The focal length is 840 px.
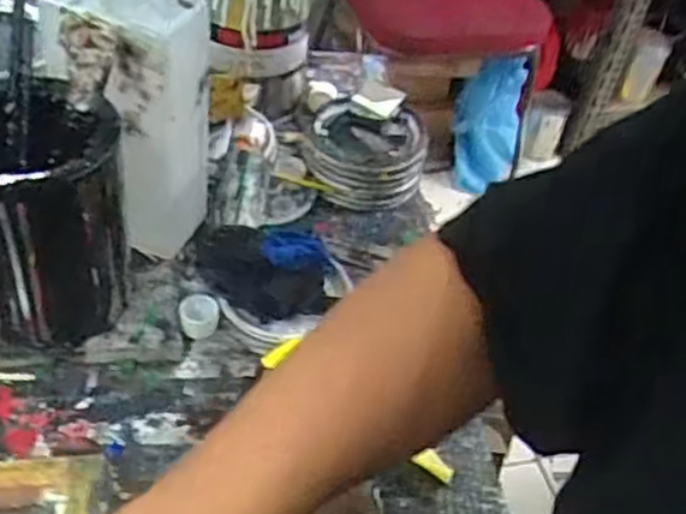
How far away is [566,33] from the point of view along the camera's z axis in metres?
2.130

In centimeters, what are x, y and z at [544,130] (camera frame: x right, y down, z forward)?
(53.2, -33.5, 225.2)

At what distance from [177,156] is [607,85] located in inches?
73.40

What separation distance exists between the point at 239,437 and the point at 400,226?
39.4 centimetres

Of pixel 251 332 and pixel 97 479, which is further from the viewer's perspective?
pixel 251 332

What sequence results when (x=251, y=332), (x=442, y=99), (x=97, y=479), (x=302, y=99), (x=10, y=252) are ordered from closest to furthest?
(x=97, y=479) < (x=10, y=252) < (x=251, y=332) < (x=302, y=99) < (x=442, y=99)

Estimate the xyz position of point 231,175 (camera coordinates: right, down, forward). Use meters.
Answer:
(-0.086, -0.062, 0.646)

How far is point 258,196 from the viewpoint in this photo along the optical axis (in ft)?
2.141

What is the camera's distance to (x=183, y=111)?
0.559 meters

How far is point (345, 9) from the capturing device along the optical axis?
82.92 inches

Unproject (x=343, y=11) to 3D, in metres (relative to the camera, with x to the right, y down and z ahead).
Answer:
(0.000, -0.616, 2.120)

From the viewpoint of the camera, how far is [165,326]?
23.24 inches

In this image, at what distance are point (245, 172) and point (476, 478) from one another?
28.4 cm

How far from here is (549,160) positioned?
229.6 centimetres

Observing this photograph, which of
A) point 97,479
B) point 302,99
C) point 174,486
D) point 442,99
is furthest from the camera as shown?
point 442,99

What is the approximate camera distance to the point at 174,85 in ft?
1.750

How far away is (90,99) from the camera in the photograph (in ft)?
1.663

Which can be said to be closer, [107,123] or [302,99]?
[107,123]

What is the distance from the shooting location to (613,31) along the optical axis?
2087mm

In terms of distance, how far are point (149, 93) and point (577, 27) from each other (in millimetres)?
1793

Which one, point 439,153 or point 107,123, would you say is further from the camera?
point 439,153

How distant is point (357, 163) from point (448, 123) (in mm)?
1413

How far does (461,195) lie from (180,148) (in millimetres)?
1571
